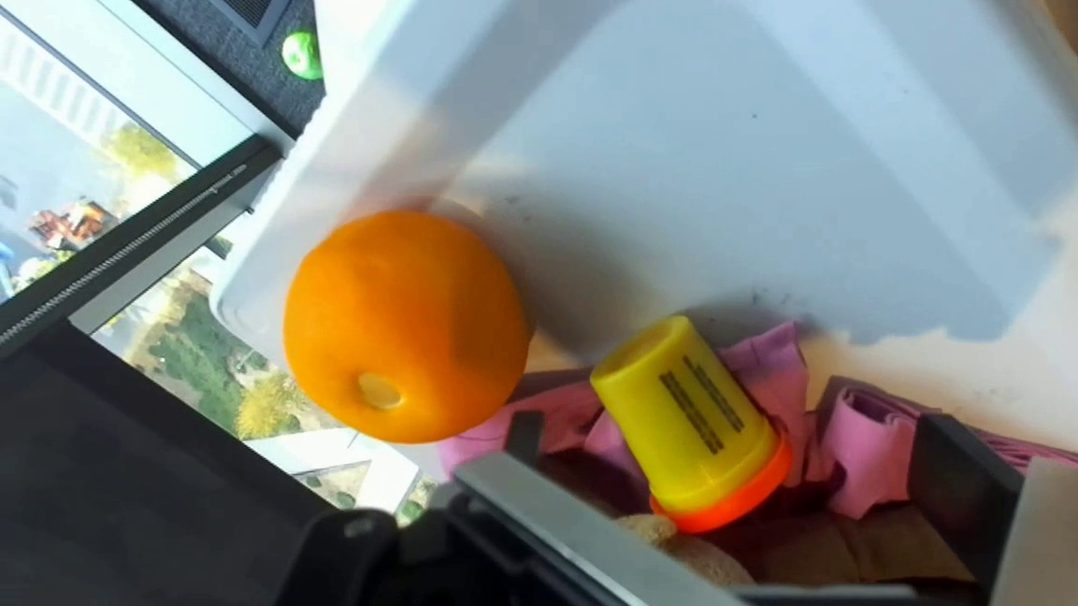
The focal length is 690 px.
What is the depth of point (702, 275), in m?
0.217
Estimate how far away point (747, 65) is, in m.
0.173
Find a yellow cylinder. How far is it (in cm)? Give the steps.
Position in the image: (708, 447)
Endpoints: (618, 348), (749, 509)
Span in pixels = √((749 − 618)² + (509 − 348)²) = 208 px
Real span ≈ 6.4 cm
Distance = focal length × real span ÷ span in pixels = 690 × 6.4 ÷ 208 = 21.2 cm
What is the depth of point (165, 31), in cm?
119.0
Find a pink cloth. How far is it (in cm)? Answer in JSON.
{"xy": [854, 433], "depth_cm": 21.8}
